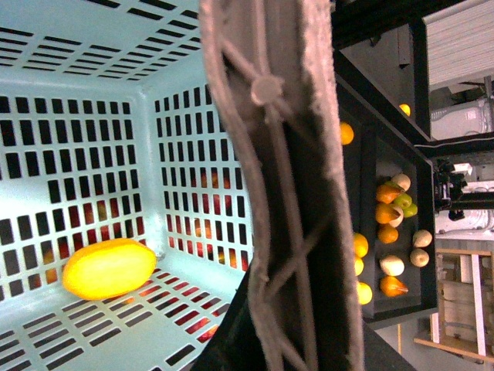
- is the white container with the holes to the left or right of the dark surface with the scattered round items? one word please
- left
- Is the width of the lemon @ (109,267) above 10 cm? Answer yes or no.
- No.
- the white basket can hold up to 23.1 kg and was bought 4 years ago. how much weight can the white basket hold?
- up to 23.1 kg
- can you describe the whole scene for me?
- a white basket full of small holes takes up the left side, with one yellow oblong item lying inside it. a dark gripper comes down through the middle of the view. on the right, a bunch of orange and yellow fruit-like items sit on a dark surface, with more clutter beyond it.
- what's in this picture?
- a dark gripper reaches over a white plastic basket with a yellow, lemon-like item in it, with more round yellow and orange items off to the right.
